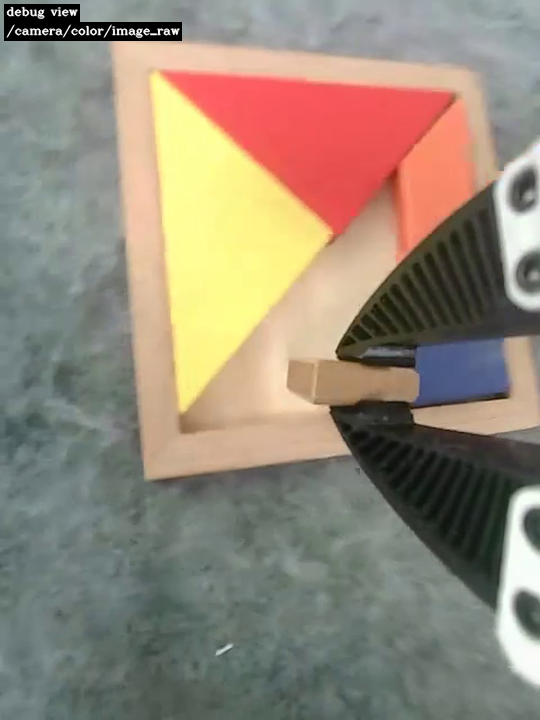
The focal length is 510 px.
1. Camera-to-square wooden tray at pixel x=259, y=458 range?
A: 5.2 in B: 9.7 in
A
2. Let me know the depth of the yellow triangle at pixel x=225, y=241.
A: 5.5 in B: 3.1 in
A
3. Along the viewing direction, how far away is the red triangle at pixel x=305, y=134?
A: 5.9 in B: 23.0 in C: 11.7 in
A
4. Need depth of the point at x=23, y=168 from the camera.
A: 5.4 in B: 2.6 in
A
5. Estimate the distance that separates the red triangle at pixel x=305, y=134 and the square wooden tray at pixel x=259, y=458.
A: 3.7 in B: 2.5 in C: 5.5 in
A
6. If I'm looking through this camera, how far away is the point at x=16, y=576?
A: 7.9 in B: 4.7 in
B
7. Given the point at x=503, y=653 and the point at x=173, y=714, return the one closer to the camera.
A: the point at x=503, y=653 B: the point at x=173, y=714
B
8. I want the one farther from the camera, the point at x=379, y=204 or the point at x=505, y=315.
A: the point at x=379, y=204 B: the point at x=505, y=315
A
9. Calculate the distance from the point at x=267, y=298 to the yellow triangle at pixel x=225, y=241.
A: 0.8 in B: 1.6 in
A
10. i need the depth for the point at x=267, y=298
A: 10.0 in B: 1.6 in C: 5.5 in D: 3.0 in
C
